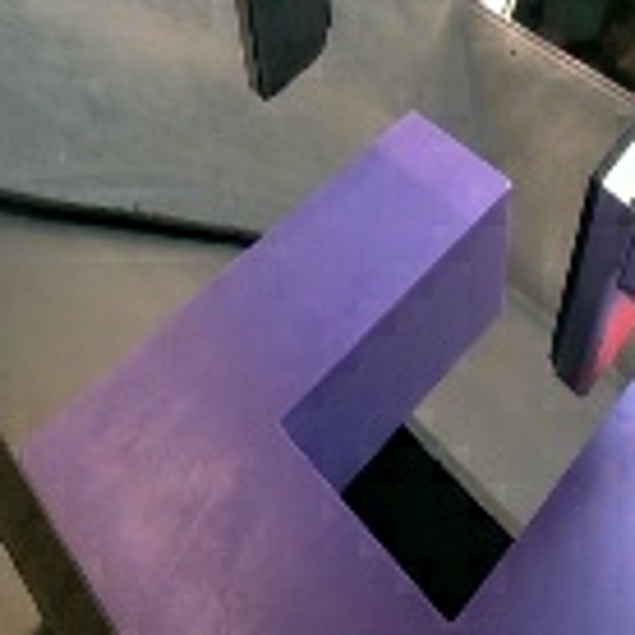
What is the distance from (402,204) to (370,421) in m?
0.041

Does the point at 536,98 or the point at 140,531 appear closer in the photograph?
the point at 140,531

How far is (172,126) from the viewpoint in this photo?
338mm

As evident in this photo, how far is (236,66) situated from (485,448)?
7.76 inches

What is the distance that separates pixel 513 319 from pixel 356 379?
356 millimetres

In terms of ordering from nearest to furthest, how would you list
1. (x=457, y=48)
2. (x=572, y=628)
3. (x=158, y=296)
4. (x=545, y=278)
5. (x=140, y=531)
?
(x=572, y=628) → (x=140, y=531) → (x=158, y=296) → (x=545, y=278) → (x=457, y=48)

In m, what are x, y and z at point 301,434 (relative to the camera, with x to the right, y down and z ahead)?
(-0.004, 0.022, 0.181)

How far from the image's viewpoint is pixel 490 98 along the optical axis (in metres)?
0.621

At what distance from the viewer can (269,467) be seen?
0.166 metres

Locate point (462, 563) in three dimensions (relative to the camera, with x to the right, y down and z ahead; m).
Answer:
(0.030, 0.038, 0.146)

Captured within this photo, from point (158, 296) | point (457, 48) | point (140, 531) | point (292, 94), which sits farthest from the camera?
point (457, 48)

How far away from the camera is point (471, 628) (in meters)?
0.139

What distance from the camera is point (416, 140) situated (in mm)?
159

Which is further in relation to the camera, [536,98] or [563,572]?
[536,98]

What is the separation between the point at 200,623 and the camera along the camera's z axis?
0.132 m

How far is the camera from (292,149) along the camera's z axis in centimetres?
40.4

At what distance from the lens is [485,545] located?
0.143 m

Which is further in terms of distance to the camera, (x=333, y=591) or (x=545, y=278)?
(x=545, y=278)

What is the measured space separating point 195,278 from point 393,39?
0.914 feet

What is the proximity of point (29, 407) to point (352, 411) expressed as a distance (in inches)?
3.33

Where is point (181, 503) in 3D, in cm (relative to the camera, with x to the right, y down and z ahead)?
(-3.0, 3.1, 16.3)

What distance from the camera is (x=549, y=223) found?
1.876 ft

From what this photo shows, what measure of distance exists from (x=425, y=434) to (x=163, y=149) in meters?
0.211
